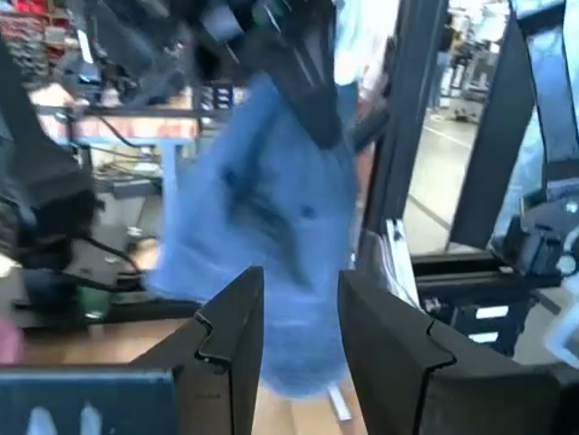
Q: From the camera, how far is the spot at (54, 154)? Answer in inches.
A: 14.1 in.
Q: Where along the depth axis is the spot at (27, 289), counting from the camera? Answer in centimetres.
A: 38.6 cm.
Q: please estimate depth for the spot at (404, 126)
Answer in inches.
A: 15.5 in.
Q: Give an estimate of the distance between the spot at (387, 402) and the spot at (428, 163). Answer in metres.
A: 3.283 m.
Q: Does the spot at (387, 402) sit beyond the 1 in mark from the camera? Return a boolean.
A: True
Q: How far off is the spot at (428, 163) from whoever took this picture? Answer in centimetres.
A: 314.0 cm.
